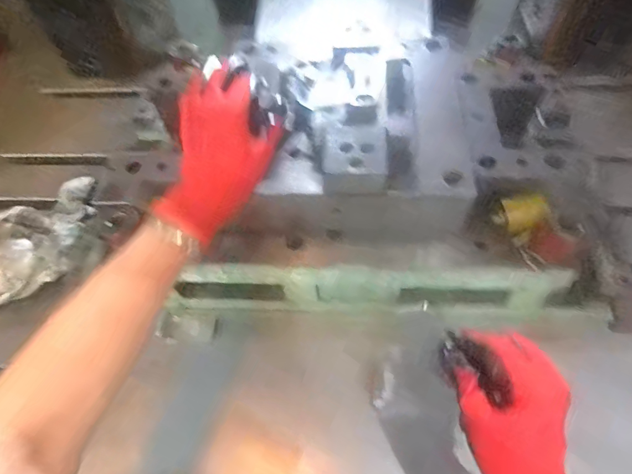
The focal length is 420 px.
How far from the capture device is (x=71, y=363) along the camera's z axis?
278 millimetres

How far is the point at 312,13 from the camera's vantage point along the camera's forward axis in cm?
107.5

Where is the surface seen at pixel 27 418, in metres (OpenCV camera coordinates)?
(-0.180, 0.114, 0.261)

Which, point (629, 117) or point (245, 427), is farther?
point (629, 117)

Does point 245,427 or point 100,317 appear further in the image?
point 245,427

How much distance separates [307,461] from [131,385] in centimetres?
23.1

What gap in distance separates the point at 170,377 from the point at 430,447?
328 mm

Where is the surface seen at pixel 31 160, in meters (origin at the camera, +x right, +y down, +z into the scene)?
(-0.517, -0.139, 0.757)

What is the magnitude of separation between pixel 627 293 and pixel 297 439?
0.418m

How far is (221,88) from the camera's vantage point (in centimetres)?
36.7

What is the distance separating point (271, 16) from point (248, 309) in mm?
834

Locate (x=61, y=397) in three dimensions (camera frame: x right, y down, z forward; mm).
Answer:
(-166, 105, 272)

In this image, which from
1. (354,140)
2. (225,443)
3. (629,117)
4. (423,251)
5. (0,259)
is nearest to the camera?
(354,140)

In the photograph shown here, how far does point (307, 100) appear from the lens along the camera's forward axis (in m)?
0.487

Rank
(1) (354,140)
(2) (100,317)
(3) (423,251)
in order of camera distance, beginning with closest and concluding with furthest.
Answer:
(2) (100,317), (1) (354,140), (3) (423,251)

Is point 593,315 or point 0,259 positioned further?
point 0,259

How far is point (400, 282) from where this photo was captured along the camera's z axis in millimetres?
476

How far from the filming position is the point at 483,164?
0.440 metres

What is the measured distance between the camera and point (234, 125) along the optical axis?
35.7 centimetres

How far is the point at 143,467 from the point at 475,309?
1.432 feet

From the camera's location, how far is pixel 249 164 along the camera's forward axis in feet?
1.186

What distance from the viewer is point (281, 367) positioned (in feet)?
1.829

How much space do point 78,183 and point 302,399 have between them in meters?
0.498
